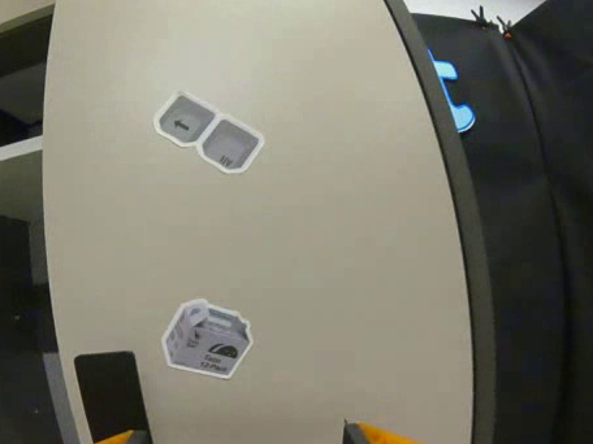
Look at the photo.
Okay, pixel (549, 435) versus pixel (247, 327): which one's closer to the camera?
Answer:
Pixel (247, 327) is closer.
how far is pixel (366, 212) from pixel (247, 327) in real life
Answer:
Somewhere around 10.8 centimetres.
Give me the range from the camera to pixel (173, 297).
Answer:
Its depth is about 23.8 centimetres.
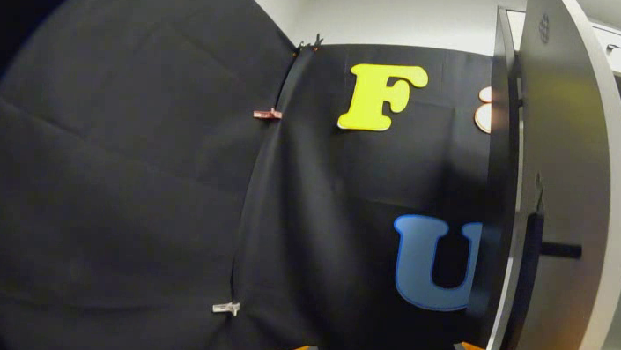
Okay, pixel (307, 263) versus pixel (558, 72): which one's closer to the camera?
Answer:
Pixel (558, 72) is closer.
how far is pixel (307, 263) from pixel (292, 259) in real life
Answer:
Somewhere around 5.3 centimetres.
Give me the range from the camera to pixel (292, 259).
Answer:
Its depth is about 87.4 centimetres.
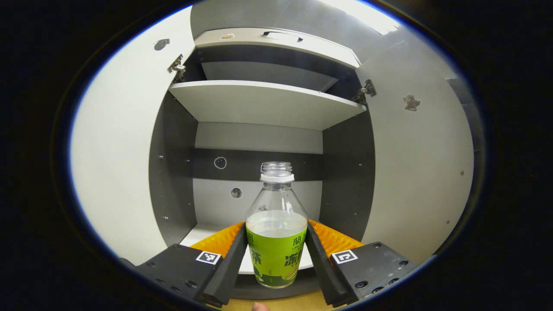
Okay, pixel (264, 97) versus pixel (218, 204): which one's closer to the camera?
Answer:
Pixel (264, 97) is closer.
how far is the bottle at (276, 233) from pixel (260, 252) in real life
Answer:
Somewhere around 3.4 centimetres.
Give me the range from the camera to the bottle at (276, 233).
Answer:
Its depth is about 9.9 centimetres.
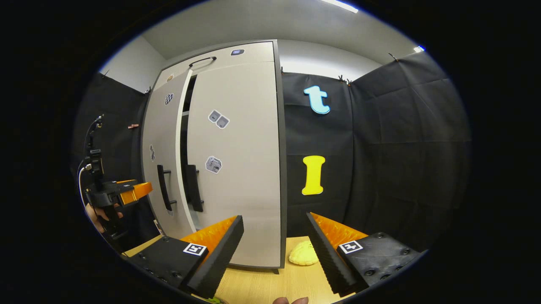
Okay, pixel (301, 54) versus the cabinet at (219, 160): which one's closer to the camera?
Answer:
The cabinet at (219, 160) is closer.
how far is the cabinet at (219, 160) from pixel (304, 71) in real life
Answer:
Somewhere around 121.0 centimetres.
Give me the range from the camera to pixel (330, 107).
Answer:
Its depth is about 92.9 centimetres.
